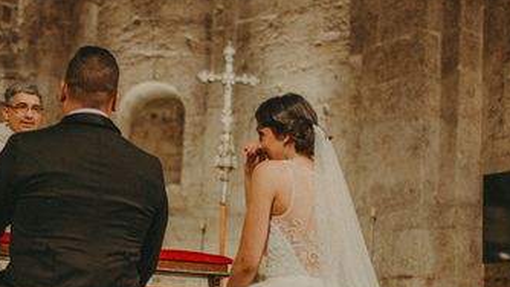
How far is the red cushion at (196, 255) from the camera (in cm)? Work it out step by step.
Endpoints: (160, 254), (232, 259)
Actual size: about 33.1 cm
Apparent size = sqrt((232 - 160)^2 + (259 - 254)^2) = 72 px
Focal length: about 1070 px
Depth = focal length * actual size / apparent size = 1070 * 33.1 / 72 = 491.9 cm
